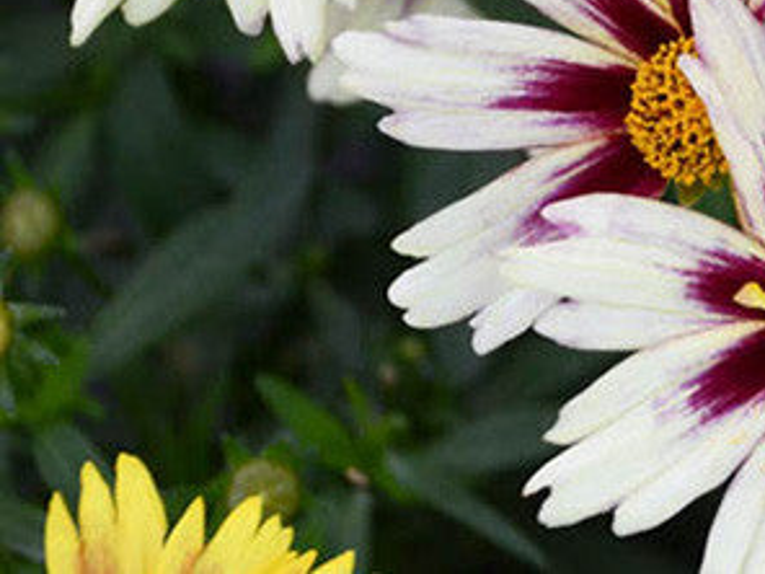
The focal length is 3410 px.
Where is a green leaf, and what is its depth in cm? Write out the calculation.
Pixel: (210, 249)
Endpoints: (91, 371), (314, 112)
Span in pixels = sqrt((314 - 91)**2 + (371 - 112)**2) = 342 px
Physical span ~ 3.6 cm
Depth = focal length * physical span / span in pixels = 3410 * 3.6 / 342 = 35.9 cm
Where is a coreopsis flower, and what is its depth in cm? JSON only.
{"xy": [600, 45], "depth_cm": 27.2}
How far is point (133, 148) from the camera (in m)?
0.387
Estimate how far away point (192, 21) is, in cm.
38.8
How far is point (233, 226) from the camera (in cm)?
36.3
